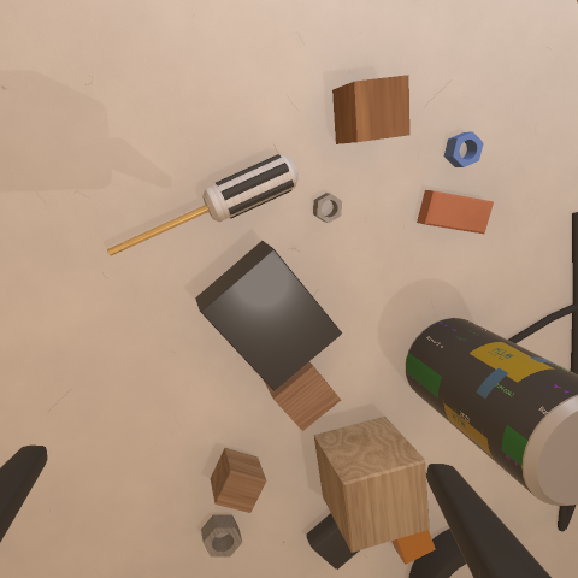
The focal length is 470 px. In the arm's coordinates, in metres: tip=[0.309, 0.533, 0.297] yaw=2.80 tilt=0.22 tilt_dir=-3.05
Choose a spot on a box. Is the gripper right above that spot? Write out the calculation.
Box: pixel (267, 316)
Going straight down, the gripper lands at: (181, 273)
Gap right in the image ≈ 0.049 m
Gap up in the image ≈ -0.020 m
Image right, in the arm's axes = (cos(yaw), sin(yaw)) = (cos(2.80), sin(2.80)) = (-0.942, 0.335)
Image up, in the arm's axes = (-sin(yaw), cos(yaw)) = (-0.335, -0.942)
Move = gap right × image right + gap up × image up = 0.049 × (-0.942, 0.335) + (-0.020) × (-0.335, -0.942) = (-0.039, 0.035) m
Goal = tip + move = (0.309, 0.533) + (-0.039, 0.035) = (0.270, 0.568) m
Length of the move = √((-0.039)² + 0.035²) = 0.052 m
Lined up (within 0.02 m)? 0.052 ≥ 0.02, so no
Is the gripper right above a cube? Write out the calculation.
Cube: pixel (237, 481)
Going straight down, the gripper lands at: (181, 273)
Gap right in the image ≈ 0.036 m
Gap up in the image ≈ -0.137 m
Image right, in the arm's axes = (cos(yaw), sin(yaw)) = (cos(2.80), sin(2.80)) = (-0.942, 0.335)
Image up, in the arm's axes = (-sin(yaw), cos(yaw)) = (-0.335, -0.942)
Move = gap right × image right + gap up × image up = 0.036 × (-0.942, 0.335) + (-0.137) × (-0.335, -0.942) = (0.012, 0.141) m
Goal = tip + move = (0.309, 0.533) + (0.012, 0.141) = (0.321, 0.674) m
Length of the move = √(0.012² + 0.141²) = 0.142 m
Lined up (within 0.02 m)? 0.142 ≥ 0.02, so no
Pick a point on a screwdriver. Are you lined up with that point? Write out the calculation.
Screwdriver: pixel (233, 195)
Going straight down, the gripper lands at: (181, 273)
Gap right in the image ≈ 0.027 m
Gap up in the image ≈ 0.051 m
Image right, in the arm's axes = (cos(yaw), sin(yaw)) = (cos(2.80), sin(2.80)) = (-0.942, 0.335)
Image up, in the arm's axes = (-sin(yaw), cos(yaw)) = (-0.335, -0.942)
Move = gap right × image right + gap up × image up = 0.027 × (-0.942, 0.335) + 0.051 × (-0.335, -0.942) = (-0.043, -0.039) m
Goal = tip + move = (0.309, 0.533) + (-0.043, -0.039) = (0.266, 0.494) m
Length of the move = √((-0.043)² + (-0.039)²) = 0.058 m
Lined up (within 0.02 m)? 0.058 ≥ 0.02, so no
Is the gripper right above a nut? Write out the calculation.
Nut: pixel (335, 207)
Going straight down, the gripper lands at: (181, 273)
Gap right in the image ≈ 0.097 m
Gap up in the image ≈ 0.043 m
Image right, in the arm's axes = (cos(yaw), sin(yaw)) = (cos(2.80), sin(2.80)) = (-0.942, 0.335)
Image up, in the arm's axes = (-sin(yaw), cos(yaw)) = (-0.335, -0.942)
Move = gap right × image right + gap up × image up = 0.097 × (-0.942, 0.335) + 0.043 × (-0.335, -0.942) = (-0.106, -0.008) m
Goal = tip + move = (0.309, 0.533) + (-0.106, -0.008) = (0.203, 0.525) m
Length of the move = √((-0.106)² + (-0.008)²) = 0.106 m
Lined up (within 0.02 m)? 0.106 ≥ 0.02, so no
